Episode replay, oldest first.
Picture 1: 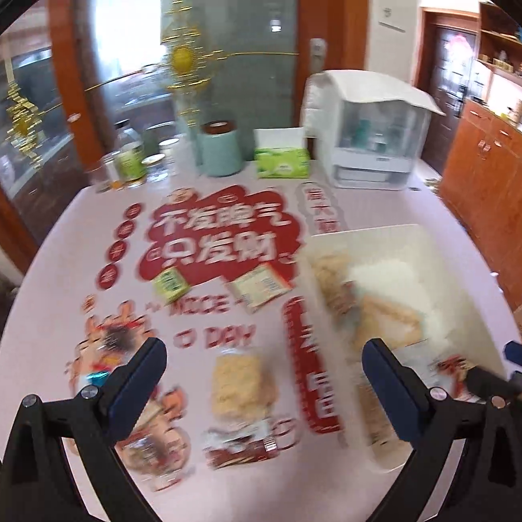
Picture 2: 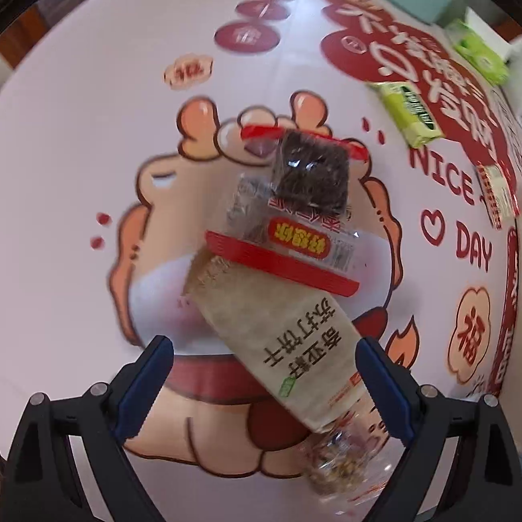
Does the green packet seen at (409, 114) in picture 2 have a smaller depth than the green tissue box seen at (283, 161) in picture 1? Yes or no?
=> Yes
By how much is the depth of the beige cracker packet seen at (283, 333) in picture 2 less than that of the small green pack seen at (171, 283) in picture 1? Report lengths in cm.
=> 26 centimeters
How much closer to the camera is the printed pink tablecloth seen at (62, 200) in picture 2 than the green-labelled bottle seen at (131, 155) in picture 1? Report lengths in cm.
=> 42 centimeters
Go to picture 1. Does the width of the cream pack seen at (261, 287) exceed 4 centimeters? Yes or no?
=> Yes
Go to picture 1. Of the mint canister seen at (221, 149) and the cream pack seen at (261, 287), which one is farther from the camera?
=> The mint canister
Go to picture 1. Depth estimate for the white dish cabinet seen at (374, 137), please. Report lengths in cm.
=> ~47 centimeters
